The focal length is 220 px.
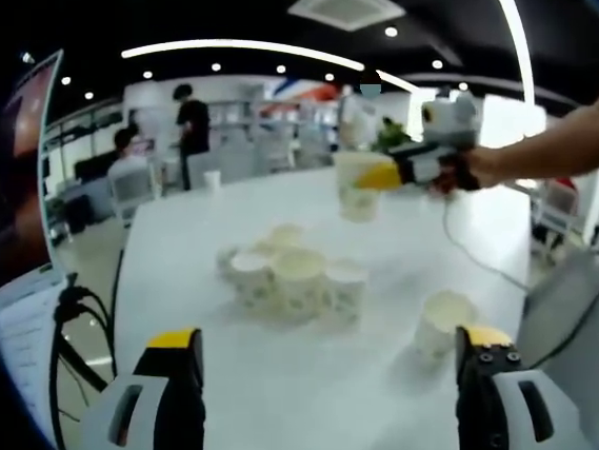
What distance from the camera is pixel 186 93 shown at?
1.87 metres

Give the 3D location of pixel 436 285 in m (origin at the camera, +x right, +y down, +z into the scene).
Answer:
(0.250, 0.110, 0.347)

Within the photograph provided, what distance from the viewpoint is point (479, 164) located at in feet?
0.74

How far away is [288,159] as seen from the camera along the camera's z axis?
312.2cm

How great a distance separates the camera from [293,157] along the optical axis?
3.10 metres

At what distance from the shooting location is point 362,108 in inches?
58.62

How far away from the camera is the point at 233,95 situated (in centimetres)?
425.1

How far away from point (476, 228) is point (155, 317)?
2.880ft

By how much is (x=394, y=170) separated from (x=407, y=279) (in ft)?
0.76

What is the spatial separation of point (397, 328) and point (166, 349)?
0.29 meters

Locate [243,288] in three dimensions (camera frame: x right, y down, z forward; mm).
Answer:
(-75, 83, 285)

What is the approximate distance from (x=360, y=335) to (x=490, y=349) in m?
0.23

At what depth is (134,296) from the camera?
0.33 metres

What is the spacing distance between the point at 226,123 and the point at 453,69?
5.00 metres

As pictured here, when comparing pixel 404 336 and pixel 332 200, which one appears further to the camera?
pixel 332 200

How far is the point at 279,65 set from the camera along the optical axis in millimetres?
4409

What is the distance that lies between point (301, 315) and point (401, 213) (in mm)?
531

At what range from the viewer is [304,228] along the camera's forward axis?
584 millimetres

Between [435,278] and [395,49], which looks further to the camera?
[395,49]

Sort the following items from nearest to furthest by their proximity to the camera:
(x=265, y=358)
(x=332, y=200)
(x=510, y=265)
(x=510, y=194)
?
(x=265, y=358)
(x=510, y=265)
(x=332, y=200)
(x=510, y=194)

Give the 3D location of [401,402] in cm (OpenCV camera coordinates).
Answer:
(10.6, 19.2, 16.8)

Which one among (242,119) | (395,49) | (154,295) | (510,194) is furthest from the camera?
(242,119)

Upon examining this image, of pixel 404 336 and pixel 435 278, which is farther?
pixel 435 278
